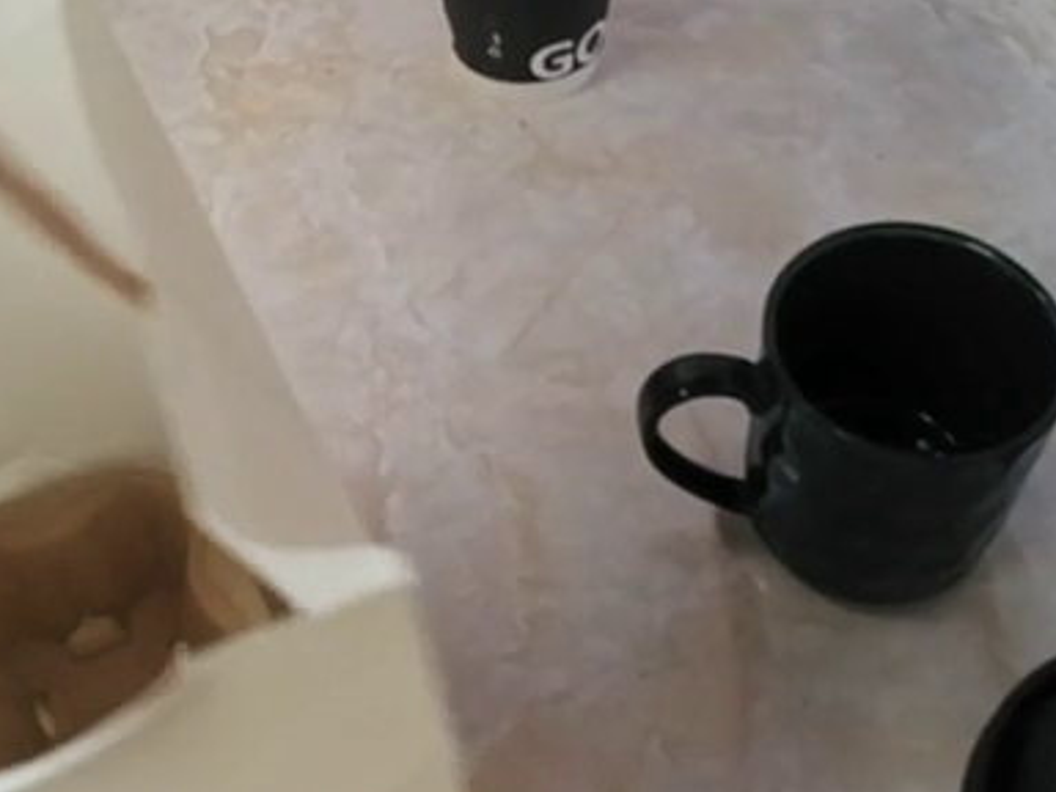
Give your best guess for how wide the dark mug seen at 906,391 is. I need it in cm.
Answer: 8.8 cm
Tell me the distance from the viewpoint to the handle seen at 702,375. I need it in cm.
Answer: 39.1 cm
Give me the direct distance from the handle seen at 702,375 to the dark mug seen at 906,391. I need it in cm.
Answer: 9.4 cm
